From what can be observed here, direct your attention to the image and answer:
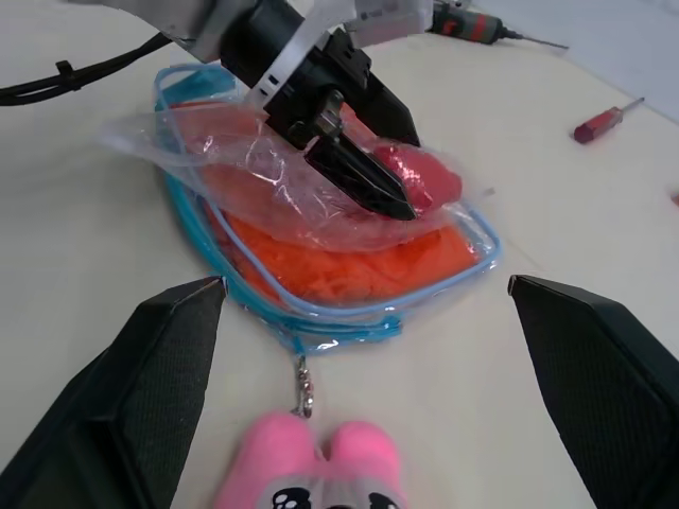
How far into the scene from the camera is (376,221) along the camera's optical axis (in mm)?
270

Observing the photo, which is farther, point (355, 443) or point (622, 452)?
point (355, 443)

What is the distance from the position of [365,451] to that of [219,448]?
72 millimetres

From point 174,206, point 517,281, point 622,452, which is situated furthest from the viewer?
point 174,206

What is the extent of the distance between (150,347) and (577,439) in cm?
7.5

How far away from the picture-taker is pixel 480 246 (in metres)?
0.31

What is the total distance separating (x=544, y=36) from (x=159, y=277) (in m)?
0.63

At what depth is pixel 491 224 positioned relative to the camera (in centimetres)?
34.1

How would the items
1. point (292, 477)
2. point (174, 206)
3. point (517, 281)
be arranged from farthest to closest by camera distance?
point (174, 206), point (292, 477), point (517, 281)

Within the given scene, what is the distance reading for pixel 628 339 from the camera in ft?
0.21

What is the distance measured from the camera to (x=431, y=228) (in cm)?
30.3

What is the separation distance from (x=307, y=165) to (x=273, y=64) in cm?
7.3

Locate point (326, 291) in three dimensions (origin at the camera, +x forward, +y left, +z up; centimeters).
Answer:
(24.6, 0.5, -2.2)

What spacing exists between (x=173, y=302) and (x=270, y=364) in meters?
0.17

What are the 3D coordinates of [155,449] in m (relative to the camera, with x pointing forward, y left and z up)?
(0.064, 0.027, -0.030)

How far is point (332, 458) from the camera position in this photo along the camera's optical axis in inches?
7.36

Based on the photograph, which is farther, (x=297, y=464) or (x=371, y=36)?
(x=371, y=36)

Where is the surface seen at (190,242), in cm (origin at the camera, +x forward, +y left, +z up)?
(27.8, 9.5, 0.8)

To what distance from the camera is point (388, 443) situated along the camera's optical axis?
200 millimetres

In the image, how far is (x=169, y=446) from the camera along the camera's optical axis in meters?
0.07

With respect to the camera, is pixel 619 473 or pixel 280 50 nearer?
pixel 619 473

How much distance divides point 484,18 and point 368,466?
1.984ft

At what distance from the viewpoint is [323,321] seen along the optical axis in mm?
233
